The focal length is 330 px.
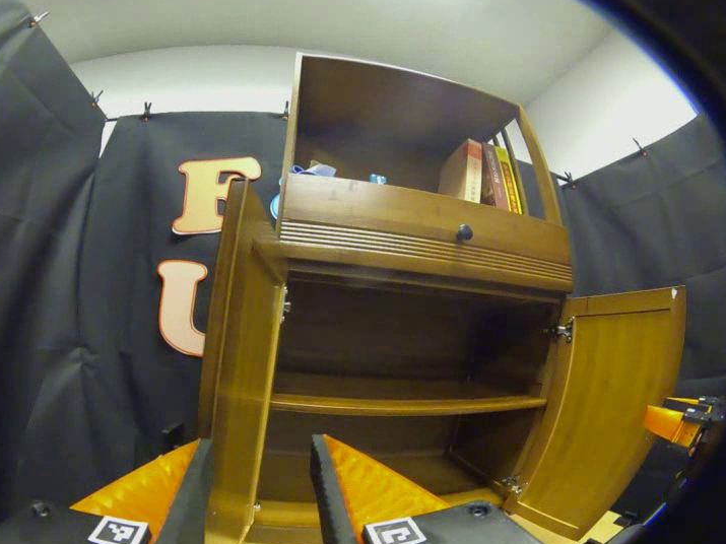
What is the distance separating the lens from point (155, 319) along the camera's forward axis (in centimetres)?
85.3

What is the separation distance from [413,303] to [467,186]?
0.365 m

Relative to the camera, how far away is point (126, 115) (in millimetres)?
986

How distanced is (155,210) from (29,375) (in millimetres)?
723

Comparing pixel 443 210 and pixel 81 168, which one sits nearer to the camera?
pixel 443 210

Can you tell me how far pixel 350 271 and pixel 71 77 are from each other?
3.854 ft

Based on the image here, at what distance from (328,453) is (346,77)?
0.884 m

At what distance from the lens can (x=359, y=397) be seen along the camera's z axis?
0.535 metres

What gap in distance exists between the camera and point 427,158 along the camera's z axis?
3.269 feet

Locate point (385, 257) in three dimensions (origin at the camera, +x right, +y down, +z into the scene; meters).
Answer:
(0.034, -0.025, 0.485)

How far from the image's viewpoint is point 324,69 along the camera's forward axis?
0.681 meters

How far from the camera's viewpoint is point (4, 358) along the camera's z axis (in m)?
0.366

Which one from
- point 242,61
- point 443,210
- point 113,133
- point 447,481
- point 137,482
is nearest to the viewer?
point 137,482

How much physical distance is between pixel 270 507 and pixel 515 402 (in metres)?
0.545

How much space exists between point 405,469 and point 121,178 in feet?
4.599

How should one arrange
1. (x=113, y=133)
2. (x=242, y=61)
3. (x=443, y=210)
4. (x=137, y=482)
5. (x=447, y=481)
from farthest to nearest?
(x=242, y=61) → (x=113, y=133) → (x=447, y=481) → (x=443, y=210) → (x=137, y=482)

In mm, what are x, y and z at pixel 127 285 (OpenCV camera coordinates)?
(-747, 41, 841)

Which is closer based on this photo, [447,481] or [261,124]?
[447,481]

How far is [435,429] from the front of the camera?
862mm

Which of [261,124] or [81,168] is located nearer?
[81,168]

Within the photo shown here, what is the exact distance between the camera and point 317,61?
25.65 inches

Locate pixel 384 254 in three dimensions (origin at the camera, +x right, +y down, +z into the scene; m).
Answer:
(0.033, -0.030, 0.485)

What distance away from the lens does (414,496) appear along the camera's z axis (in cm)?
8.6
